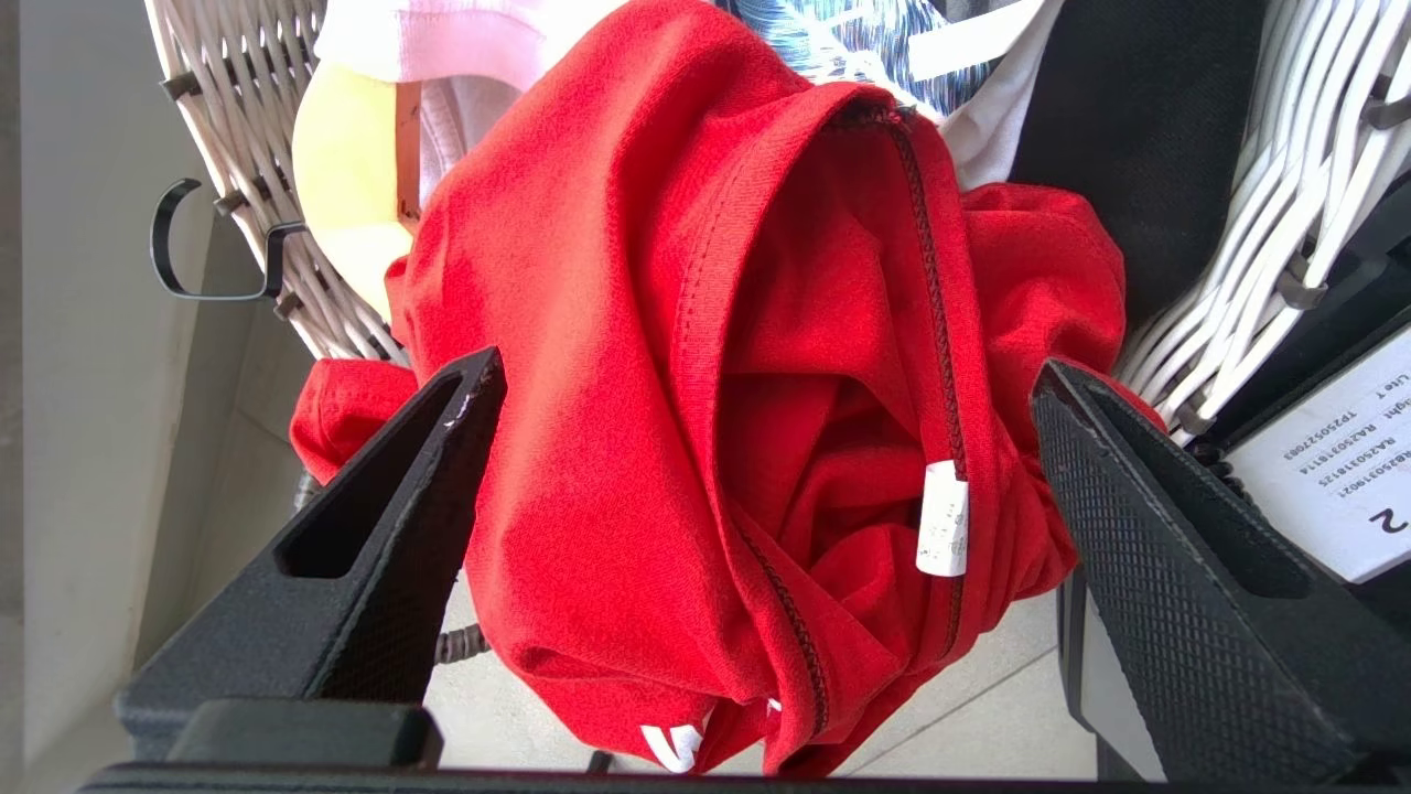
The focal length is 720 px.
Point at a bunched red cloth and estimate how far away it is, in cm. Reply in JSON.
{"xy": [661, 331], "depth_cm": 15.2}
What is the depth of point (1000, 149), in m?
0.20
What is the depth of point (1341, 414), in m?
0.28
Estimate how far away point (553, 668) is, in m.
0.18
